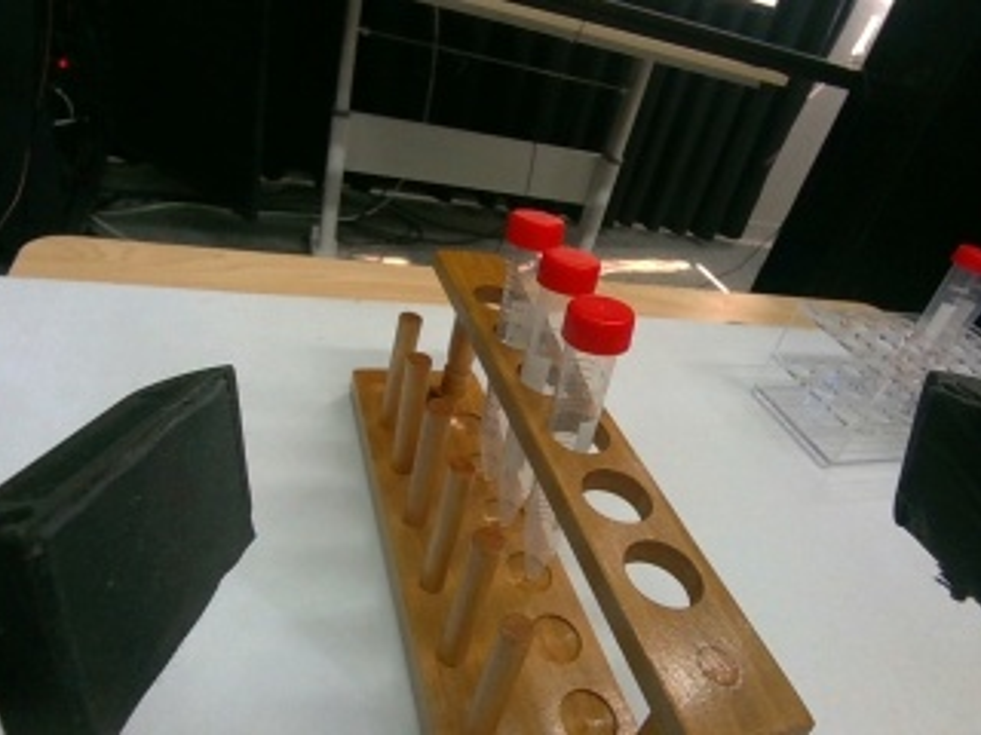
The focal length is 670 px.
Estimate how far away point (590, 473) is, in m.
0.210
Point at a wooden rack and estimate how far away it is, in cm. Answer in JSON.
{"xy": [510, 675], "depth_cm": 17.6}
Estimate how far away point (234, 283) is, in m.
0.449
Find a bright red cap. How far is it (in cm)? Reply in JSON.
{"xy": [534, 231], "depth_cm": 24.8}
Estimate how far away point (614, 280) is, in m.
2.169
